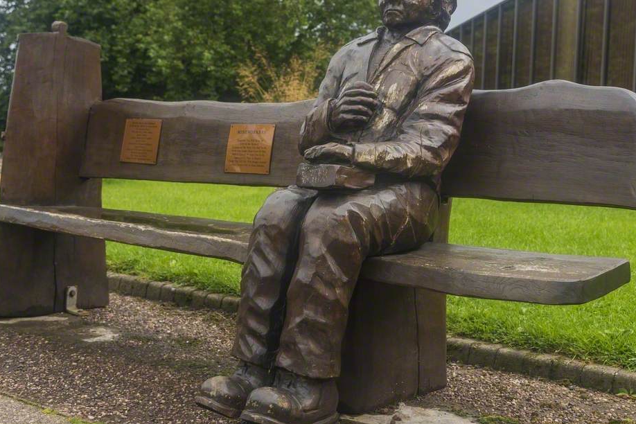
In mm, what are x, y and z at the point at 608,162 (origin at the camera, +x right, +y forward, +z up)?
(1029, 2712, 175)

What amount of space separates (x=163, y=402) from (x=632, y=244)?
366 centimetres

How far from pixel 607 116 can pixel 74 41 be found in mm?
3150

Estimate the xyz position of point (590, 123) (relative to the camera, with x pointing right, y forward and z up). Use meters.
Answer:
(0.98, 2.75, 0.32)

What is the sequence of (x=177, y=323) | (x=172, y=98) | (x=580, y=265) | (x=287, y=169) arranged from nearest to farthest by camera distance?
1. (x=580, y=265)
2. (x=287, y=169)
3. (x=177, y=323)
4. (x=172, y=98)

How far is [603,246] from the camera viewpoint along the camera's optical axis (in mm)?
5260

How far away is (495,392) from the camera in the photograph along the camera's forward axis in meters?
3.16

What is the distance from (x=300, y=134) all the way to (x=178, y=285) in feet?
7.69

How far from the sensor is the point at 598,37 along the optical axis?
13029mm

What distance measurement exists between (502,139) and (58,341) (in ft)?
8.06

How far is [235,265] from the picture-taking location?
544 cm

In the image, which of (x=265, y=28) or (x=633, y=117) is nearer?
(x=633, y=117)

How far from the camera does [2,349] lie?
3.84 metres

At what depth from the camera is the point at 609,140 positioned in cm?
271

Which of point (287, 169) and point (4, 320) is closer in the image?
point (287, 169)

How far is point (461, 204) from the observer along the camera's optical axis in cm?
811

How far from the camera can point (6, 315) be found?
4.45 m

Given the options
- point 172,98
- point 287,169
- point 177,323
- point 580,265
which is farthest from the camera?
point 172,98

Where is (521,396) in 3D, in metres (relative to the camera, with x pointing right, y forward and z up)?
(0.82, 3.11, -0.74)

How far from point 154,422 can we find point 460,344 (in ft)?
4.91

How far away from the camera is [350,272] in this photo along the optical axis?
2478 millimetres

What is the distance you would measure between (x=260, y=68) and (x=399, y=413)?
1799 centimetres

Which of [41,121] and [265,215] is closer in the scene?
[265,215]
